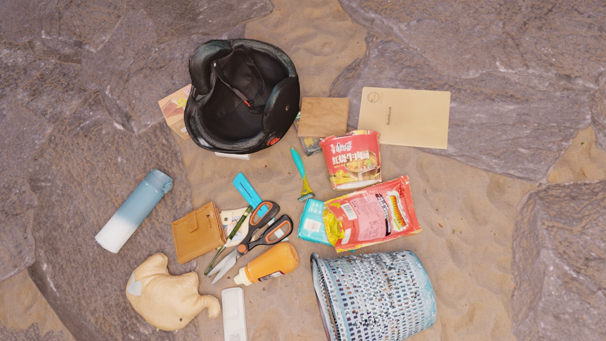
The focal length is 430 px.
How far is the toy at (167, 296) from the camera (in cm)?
95.2
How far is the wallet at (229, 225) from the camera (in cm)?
101.1
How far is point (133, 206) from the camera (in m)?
1.01
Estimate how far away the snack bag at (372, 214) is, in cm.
90.9
